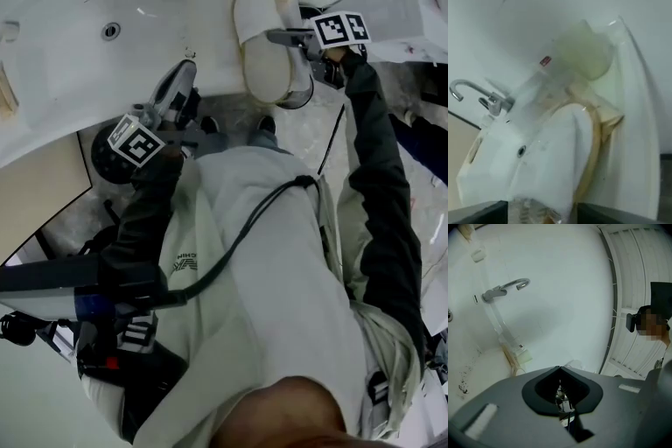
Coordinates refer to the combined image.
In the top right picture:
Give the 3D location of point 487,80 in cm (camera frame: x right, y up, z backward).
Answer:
(-32.2, 15.4, -51.8)

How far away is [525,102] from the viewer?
0.474m

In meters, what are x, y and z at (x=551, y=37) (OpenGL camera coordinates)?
(-0.019, 0.201, -0.328)

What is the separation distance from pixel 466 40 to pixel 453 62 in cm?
18.0

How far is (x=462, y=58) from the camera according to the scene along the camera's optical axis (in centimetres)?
43.6

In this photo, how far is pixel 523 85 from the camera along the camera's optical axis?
48.3cm

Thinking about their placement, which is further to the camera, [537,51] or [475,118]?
[475,118]

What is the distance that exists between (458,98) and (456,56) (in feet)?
0.747

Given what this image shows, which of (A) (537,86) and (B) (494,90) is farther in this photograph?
(B) (494,90)

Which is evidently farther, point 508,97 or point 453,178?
point 453,178

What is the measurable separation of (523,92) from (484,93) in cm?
18.1

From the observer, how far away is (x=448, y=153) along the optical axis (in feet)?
2.753

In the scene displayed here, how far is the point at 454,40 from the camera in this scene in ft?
1.214

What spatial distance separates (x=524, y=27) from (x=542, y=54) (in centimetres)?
9.1

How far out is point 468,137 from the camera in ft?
3.239

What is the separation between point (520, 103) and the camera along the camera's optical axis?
1.628 feet

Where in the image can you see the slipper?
[552, 152]

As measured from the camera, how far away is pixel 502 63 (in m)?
0.429
